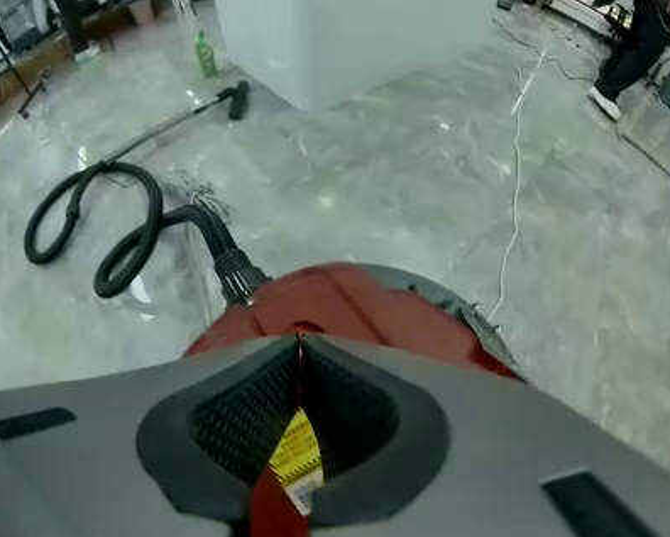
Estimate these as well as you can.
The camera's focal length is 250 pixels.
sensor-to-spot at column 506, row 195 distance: 740 mm
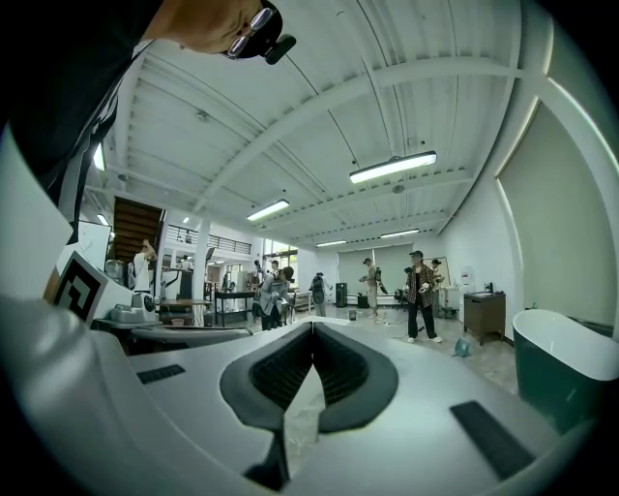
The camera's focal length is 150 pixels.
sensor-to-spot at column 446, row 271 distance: 3725 mm
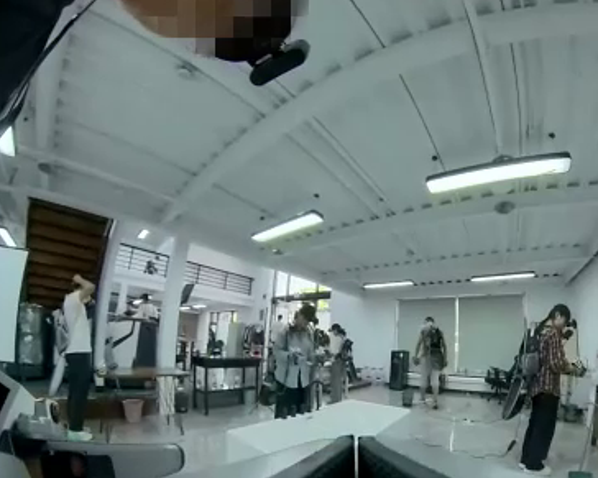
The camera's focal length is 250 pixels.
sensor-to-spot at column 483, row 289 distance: 4124 mm
